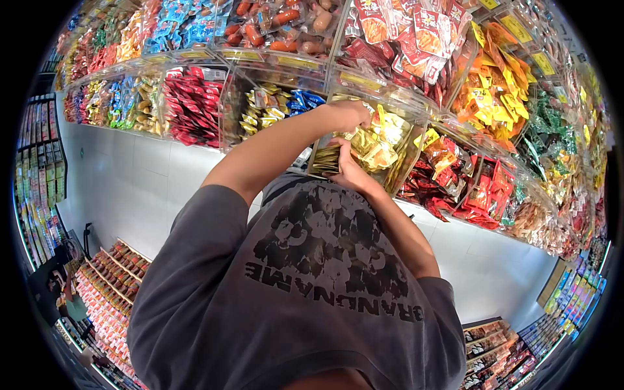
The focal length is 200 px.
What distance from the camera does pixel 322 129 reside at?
334 mm

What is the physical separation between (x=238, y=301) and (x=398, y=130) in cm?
51.3

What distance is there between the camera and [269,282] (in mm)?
178

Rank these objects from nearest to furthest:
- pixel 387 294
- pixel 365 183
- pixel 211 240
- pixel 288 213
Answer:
pixel 211 240
pixel 387 294
pixel 288 213
pixel 365 183

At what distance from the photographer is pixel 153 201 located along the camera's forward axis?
1.220 m

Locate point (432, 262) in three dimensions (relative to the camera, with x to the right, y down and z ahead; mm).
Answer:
(239, 138, 343)

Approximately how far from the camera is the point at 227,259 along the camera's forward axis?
0.635ft

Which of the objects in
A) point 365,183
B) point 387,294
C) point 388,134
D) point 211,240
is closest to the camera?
point 211,240

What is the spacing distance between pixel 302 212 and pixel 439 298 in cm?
28.2

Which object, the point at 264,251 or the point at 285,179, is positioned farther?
the point at 285,179

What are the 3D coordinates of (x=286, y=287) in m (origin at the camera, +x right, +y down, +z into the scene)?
(-0.029, 0.091, 0.180)

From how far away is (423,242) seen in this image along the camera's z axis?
36.5 centimetres

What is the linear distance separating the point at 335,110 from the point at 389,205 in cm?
23.1

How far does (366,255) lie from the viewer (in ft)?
0.941

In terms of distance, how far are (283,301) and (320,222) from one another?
0.174 m

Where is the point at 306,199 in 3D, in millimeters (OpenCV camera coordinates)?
(-17, 7, 359)

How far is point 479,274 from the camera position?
1762mm

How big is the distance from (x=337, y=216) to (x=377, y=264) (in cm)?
11.9

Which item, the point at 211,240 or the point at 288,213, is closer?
the point at 211,240

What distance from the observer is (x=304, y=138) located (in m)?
0.313

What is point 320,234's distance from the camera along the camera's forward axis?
30.0cm

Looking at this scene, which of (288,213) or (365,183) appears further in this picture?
(365,183)

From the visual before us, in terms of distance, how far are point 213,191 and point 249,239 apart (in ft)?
0.242
